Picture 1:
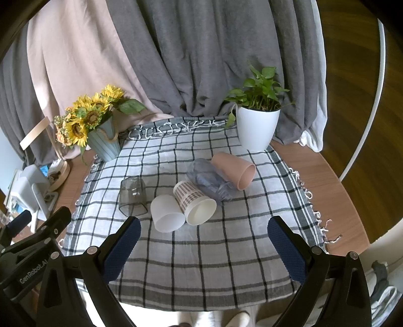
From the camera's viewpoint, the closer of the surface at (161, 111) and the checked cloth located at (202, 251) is the checked cloth located at (202, 251).
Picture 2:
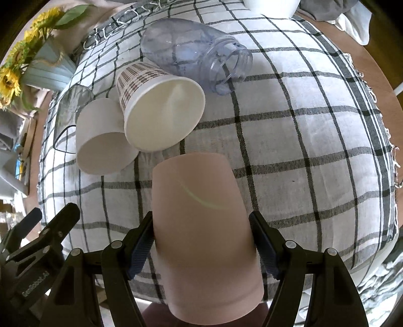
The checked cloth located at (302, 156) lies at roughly 12.5cm from the camera.
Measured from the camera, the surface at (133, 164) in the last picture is 15.9cm away.
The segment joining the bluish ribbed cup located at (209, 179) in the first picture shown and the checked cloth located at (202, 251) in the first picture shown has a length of 15.9cm.
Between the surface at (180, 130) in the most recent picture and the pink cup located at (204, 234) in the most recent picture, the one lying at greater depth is the surface at (180, 130) in the most recent picture.
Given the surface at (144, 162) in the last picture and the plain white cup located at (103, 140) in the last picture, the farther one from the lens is the surface at (144, 162) in the last picture.
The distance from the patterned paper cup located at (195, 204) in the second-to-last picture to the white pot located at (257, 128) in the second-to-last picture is 28.3cm.
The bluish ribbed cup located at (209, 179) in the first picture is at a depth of 34.9cm.
